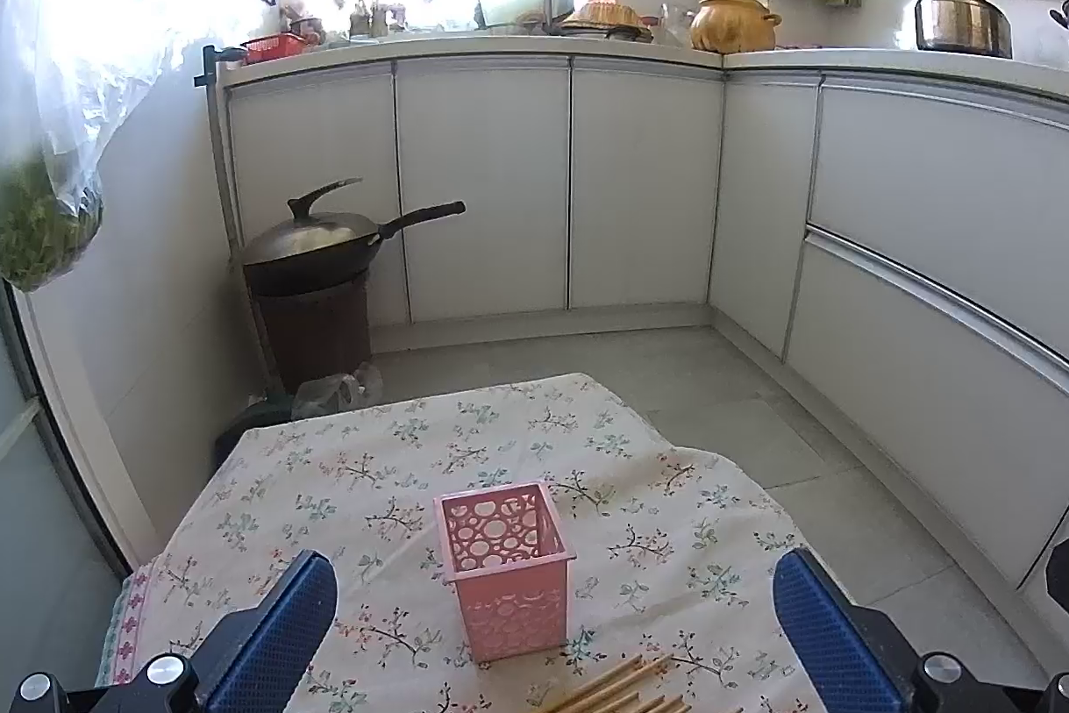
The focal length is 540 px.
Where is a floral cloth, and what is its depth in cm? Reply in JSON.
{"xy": [696, 536], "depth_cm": 45.1}
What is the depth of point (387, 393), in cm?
119.8
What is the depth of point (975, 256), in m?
0.590
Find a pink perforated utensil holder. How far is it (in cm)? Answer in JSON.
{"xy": [516, 595], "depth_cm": 31.8}
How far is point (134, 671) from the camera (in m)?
0.290
